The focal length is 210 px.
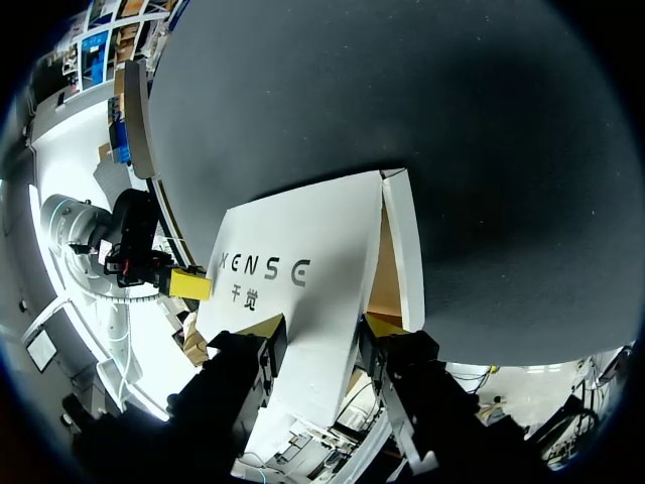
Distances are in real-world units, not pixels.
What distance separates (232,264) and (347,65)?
198mm

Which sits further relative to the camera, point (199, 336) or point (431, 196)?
point (199, 336)

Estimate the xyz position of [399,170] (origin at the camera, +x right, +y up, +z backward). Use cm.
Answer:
(4.8, 4.6, -12.6)

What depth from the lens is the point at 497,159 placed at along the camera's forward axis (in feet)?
0.298

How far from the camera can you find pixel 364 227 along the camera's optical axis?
0.372ft

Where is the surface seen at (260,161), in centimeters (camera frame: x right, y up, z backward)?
(-7.1, 8.9, -21.6)

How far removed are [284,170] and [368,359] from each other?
0.180 metres

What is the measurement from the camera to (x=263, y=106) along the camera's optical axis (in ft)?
0.584

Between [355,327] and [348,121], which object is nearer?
[355,327]

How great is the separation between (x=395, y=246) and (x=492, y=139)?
0.315ft

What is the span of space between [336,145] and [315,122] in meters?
0.028

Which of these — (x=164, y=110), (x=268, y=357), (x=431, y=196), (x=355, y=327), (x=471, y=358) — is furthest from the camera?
(x=164, y=110)

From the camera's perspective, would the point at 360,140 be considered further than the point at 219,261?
No

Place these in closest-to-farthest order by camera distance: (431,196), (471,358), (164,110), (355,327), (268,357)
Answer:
(268,357)
(355,327)
(431,196)
(471,358)
(164,110)

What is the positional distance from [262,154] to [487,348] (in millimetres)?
308

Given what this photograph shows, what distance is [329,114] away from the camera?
14.6cm

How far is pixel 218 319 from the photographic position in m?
0.181

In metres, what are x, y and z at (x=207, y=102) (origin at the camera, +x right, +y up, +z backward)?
(-0.175, 0.208, -0.228)

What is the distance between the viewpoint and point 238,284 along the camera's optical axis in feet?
0.564

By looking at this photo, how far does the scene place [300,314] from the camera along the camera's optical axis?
0.122m

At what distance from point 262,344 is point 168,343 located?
137.87 inches

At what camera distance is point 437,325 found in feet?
0.558

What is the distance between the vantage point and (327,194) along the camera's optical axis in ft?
0.447
